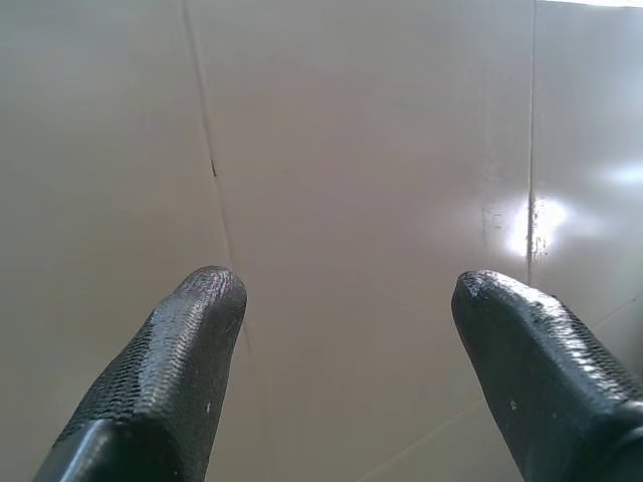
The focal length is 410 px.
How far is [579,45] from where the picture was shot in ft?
0.89

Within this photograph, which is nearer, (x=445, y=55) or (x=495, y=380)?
(x=495, y=380)

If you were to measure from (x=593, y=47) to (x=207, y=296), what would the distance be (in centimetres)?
32.0

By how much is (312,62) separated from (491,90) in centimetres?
11.9

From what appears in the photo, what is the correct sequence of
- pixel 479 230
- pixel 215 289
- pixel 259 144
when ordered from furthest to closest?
pixel 479 230
pixel 259 144
pixel 215 289

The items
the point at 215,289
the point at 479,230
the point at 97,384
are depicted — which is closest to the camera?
the point at 97,384

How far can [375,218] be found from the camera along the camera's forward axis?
8.21 inches

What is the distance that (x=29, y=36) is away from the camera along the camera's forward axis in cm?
12.2

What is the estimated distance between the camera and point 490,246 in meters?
0.27

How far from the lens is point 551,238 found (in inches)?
11.92

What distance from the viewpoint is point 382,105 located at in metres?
0.20

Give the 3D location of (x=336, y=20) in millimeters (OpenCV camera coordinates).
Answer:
(4, -94, 175)

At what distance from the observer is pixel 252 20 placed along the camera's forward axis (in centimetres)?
15.6

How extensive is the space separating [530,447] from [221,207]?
132mm

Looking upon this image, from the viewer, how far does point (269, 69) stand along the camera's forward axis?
16.4 cm

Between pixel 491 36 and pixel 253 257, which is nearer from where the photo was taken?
pixel 253 257

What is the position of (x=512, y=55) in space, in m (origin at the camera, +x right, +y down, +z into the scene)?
(0.109, -0.107, 0.237)

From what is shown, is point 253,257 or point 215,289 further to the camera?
point 253,257

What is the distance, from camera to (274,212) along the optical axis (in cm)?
17.7

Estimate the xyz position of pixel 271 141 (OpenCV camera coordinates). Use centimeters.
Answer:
(-2.3, -4.1, 17.0)

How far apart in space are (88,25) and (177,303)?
0.348ft

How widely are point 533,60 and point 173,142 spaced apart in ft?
0.73
